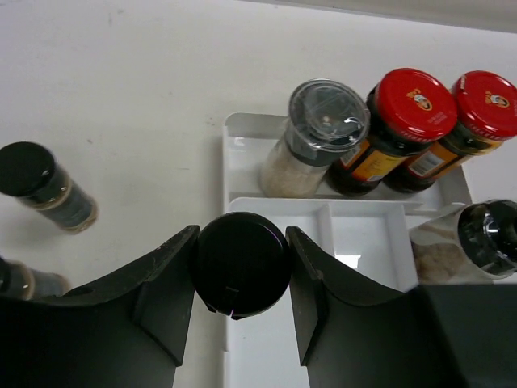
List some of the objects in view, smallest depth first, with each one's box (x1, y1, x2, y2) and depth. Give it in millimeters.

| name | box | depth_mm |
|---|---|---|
| red lid jar | [374, 68, 457, 143] | 242 |
| red lid jar | [452, 70, 517, 141] | 253 |
| white plastic tray | [223, 113, 472, 388] | 343 |

